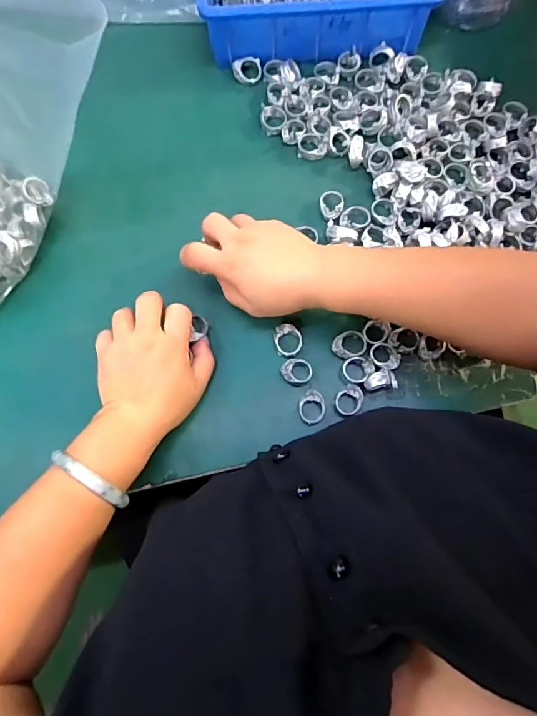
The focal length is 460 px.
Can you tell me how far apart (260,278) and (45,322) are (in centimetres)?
22.4

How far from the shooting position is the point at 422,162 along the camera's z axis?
45.5 centimetres

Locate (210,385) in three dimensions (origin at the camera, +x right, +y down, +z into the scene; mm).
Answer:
(-53, 25, 418)

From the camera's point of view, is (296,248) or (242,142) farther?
(242,142)

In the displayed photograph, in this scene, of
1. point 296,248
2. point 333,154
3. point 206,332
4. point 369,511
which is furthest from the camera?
point 333,154

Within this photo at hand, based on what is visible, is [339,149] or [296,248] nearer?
[296,248]

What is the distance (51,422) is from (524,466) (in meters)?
0.394

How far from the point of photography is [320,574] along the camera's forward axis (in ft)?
0.700

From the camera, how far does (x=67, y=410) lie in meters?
0.442

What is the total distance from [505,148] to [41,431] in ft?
1.741

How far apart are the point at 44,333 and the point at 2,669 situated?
0.280 m

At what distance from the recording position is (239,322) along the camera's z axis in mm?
433

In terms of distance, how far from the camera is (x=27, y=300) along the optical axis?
0.446m

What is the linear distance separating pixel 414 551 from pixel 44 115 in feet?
1.158

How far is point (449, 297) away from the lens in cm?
32.7

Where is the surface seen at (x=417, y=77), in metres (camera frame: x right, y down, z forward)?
(0.156, -0.294, 0.482)

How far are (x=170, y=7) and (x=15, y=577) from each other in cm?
56.0

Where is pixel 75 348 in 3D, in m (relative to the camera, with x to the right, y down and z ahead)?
(-0.188, -0.009, 0.449)

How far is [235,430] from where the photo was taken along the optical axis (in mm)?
410

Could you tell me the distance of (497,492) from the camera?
0.223 meters

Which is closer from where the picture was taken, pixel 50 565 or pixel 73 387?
pixel 50 565

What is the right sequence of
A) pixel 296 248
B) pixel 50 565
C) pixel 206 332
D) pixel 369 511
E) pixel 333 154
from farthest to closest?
pixel 333 154
pixel 206 332
pixel 296 248
pixel 50 565
pixel 369 511

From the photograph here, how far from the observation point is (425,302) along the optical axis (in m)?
0.332
